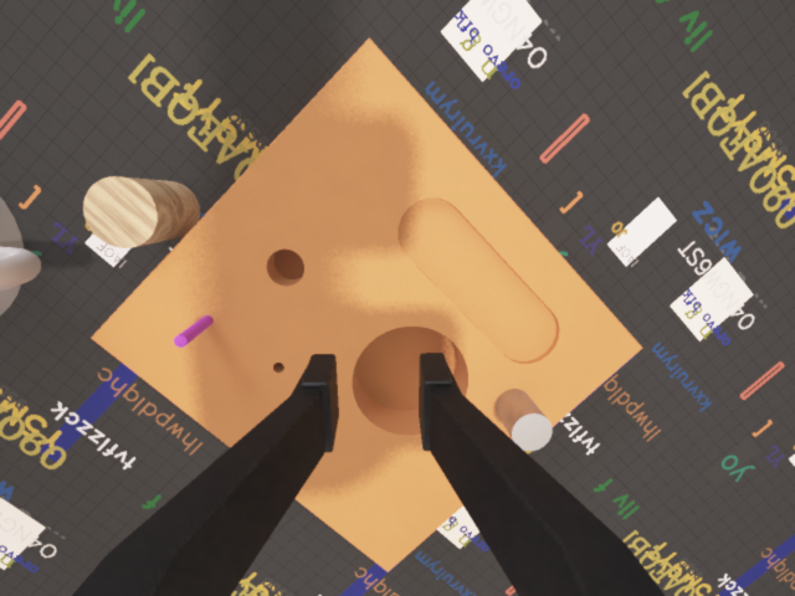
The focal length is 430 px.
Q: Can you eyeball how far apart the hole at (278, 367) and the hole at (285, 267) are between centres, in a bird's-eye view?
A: 4.1 cm
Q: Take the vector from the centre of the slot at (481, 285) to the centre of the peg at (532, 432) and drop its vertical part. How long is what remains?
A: 5.5 cm
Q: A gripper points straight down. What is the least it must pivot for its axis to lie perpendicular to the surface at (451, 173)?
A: 0 degrees
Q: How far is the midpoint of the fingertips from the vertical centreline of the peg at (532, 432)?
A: 6.7 cm
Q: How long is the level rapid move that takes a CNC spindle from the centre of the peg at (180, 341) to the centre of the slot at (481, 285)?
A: 10.8 cm
